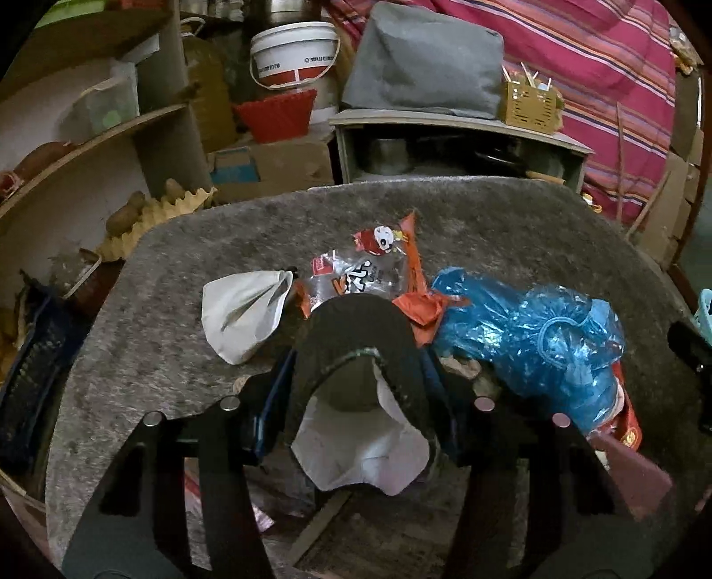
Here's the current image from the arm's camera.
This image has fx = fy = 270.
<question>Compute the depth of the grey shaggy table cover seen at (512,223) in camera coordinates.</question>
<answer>about 28.1 cm</answer>
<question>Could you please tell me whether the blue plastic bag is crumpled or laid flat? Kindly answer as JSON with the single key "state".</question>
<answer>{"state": "crumpled"}</answer>
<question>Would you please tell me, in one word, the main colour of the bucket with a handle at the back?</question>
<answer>White</answer>
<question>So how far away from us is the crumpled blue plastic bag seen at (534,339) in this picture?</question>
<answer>about 9.5 cm</answer>
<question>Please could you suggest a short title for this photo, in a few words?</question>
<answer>Discarded packaging on a grey surface</answer>
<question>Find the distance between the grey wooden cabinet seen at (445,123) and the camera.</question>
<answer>about 57.8 cm</answer>
